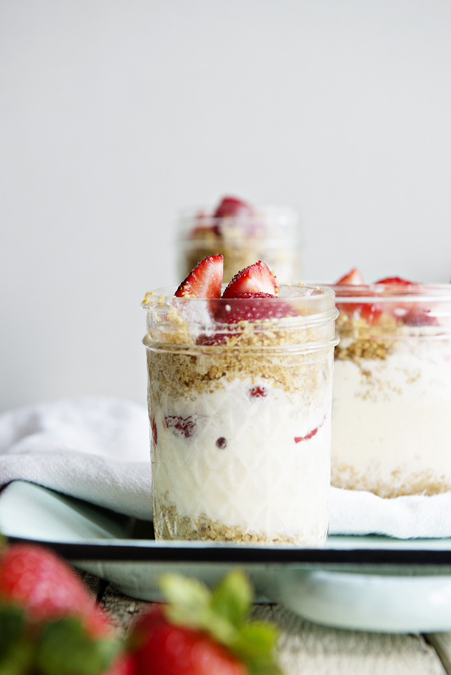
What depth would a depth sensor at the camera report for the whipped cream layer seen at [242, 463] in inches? 14.0
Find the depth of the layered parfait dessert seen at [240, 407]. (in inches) 13.9
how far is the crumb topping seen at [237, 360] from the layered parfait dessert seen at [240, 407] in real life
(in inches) 0.7
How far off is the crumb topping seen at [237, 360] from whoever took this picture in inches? 13.9
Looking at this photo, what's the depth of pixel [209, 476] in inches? 14.2
